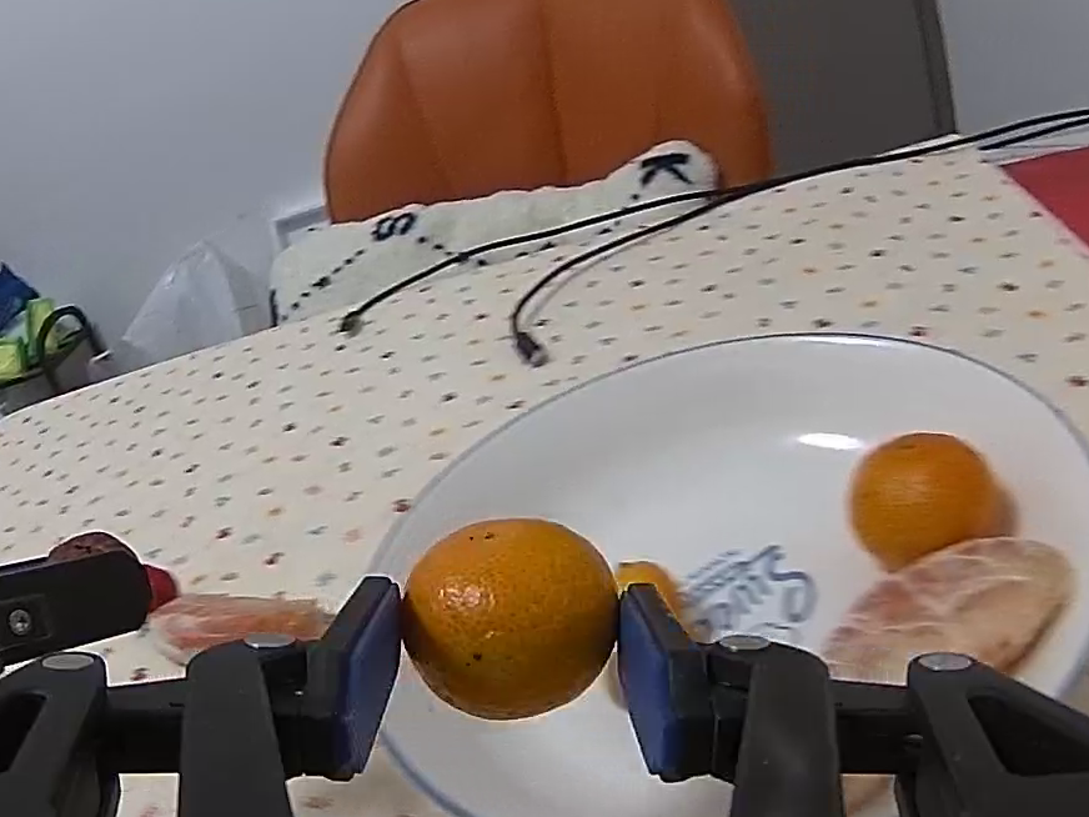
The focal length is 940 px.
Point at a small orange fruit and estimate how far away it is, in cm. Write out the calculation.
Pixel: (505, 604)
Opposite edges: (506, 519), (513, 717)
Apparent size = √((513 - 506)² + (717 - 519)²) = 198 px
Real size ≈ 2.9 cm
Distance from the camera = focal length · real size / apparent size = 940 · 2.9 / 198 = 13.8 cm
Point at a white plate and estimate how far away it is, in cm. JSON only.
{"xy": [707, 462], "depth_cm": 31.3}
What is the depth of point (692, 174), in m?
0.783
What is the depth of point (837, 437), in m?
0.296
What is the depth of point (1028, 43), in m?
1.253
